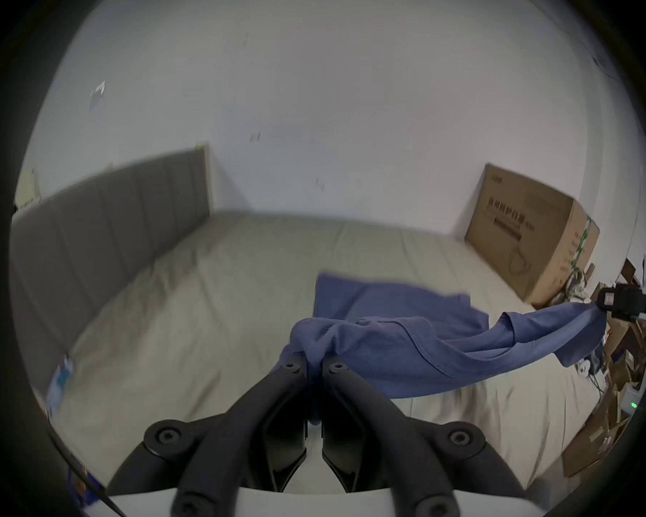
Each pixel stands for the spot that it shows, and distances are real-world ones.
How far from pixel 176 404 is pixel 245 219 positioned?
0.821m

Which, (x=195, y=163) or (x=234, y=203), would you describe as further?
(x=234, y=203)

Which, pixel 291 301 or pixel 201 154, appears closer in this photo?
pixel 291 301

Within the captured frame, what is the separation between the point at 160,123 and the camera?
72.9cm

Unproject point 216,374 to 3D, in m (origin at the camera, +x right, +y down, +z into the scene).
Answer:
(-0.188, 0.206, 0.291)

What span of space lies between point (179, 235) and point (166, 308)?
439mm

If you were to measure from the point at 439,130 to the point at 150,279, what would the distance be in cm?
135.2

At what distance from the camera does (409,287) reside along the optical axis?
576 mm

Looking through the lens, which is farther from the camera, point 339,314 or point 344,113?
point 344,113

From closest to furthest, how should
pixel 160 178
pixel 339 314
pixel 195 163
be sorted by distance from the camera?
pixel 339 314
pixel 160 178
pixel 195 163

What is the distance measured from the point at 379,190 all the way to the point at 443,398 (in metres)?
0.925

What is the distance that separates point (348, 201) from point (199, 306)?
2.743 feet

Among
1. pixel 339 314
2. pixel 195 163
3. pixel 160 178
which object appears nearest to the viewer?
pixel 339 314

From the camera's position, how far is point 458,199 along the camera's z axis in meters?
0.976

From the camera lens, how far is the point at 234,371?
30.4 cm

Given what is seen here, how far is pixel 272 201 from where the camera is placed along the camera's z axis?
3.332 feet

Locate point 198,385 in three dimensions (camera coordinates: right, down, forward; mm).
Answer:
(-214, 219, 263)

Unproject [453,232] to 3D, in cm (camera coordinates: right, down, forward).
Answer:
(80.2, -16.5, 108.4)

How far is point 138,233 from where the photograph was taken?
18.76 inches

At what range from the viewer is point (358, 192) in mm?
989

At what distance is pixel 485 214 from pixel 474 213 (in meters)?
0.107

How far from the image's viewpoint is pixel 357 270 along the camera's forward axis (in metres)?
0.633

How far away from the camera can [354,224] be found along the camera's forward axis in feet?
3.212
